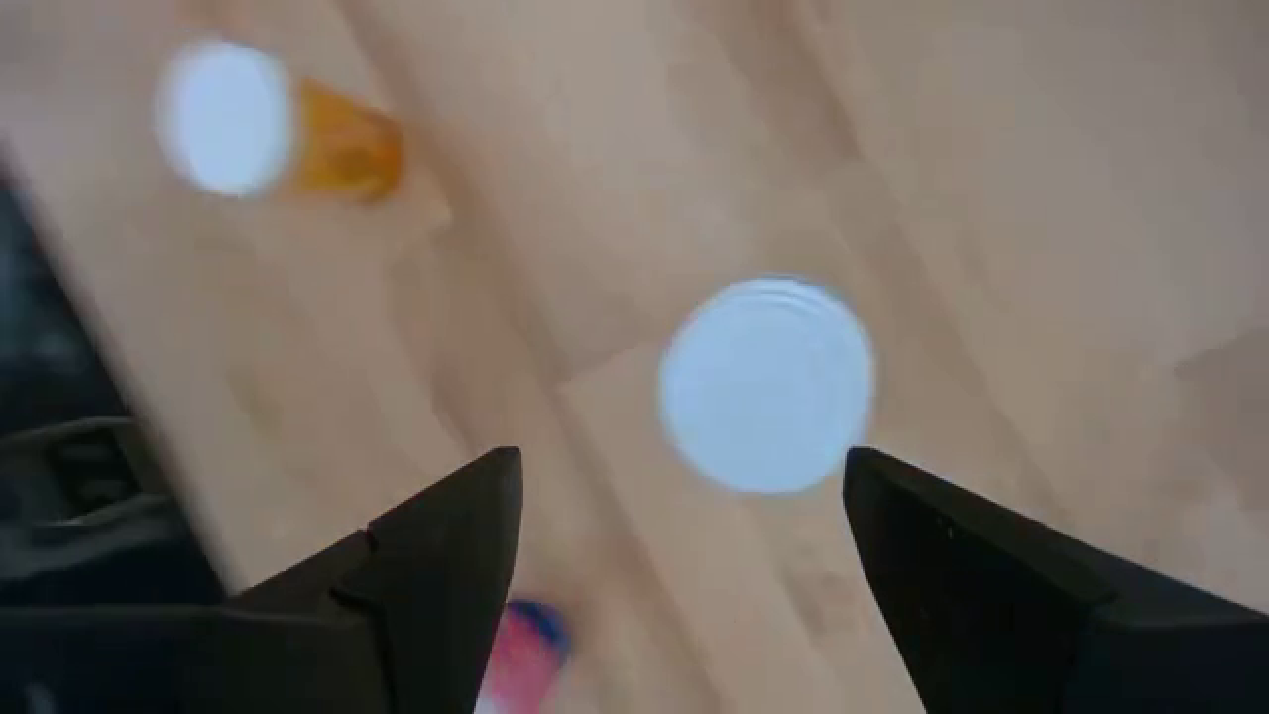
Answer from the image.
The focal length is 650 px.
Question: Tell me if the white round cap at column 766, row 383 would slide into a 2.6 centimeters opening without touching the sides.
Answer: no

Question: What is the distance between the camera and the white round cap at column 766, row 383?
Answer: 13.3 centimeters, roughly.

